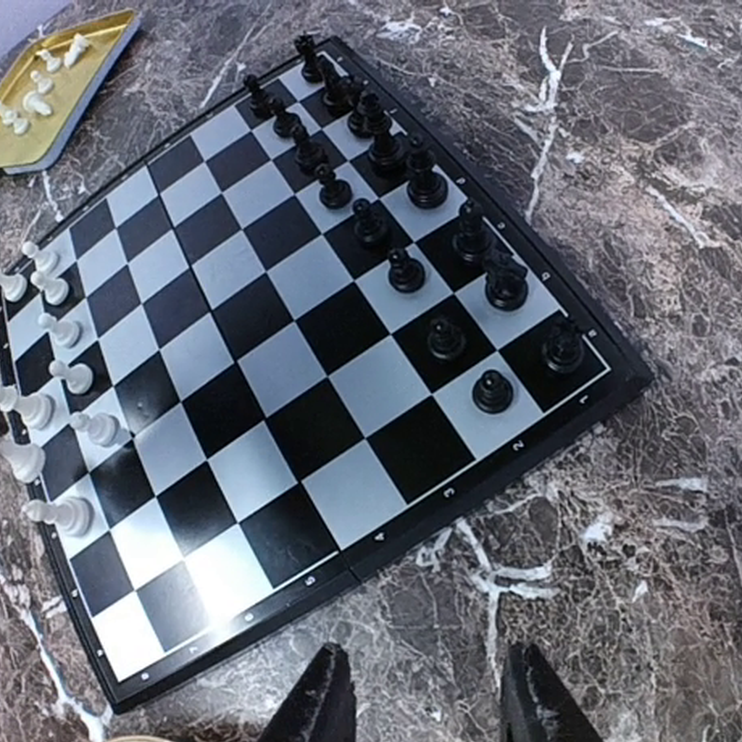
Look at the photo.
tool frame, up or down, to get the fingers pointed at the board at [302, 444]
down
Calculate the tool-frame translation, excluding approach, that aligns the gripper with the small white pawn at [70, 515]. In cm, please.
left 16.7 centimeters / down 6.0 centimeters
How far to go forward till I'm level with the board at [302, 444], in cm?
~12.8 centimeters
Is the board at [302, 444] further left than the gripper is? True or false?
true
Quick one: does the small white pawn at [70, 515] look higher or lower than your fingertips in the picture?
higher
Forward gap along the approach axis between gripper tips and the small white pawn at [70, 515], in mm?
~108 millimeters
